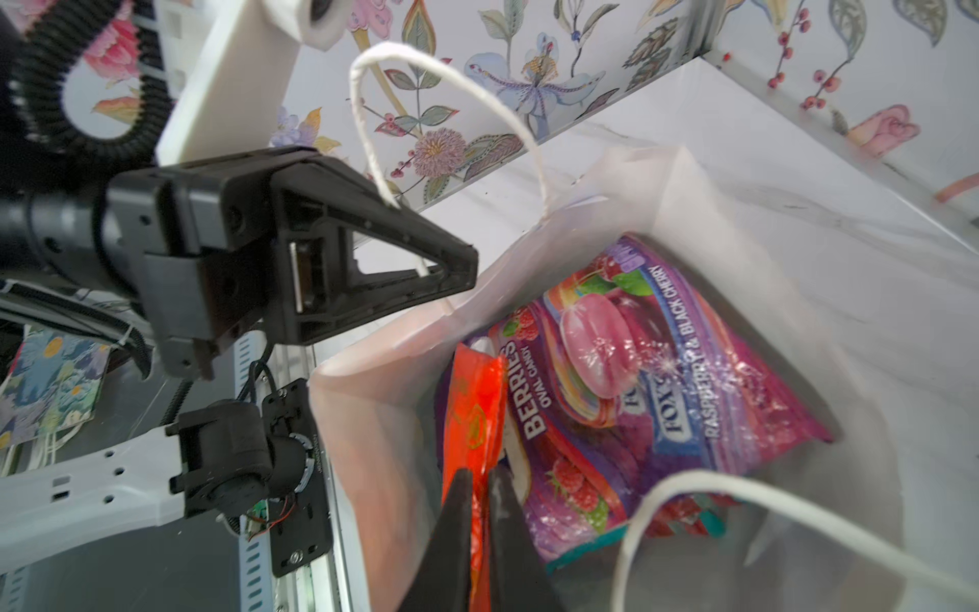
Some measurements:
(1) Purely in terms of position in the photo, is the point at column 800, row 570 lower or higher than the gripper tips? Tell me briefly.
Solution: In the photo, the point at column 800, row 570 appears lower than the gripper tips.
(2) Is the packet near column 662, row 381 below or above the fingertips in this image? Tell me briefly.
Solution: In the image, the packet near column 662, row 381 is above the fingertips.
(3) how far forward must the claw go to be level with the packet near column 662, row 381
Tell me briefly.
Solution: That'd be 2.2 inches.
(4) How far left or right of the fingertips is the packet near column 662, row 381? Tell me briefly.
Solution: My estimate is 3.3 inches right.
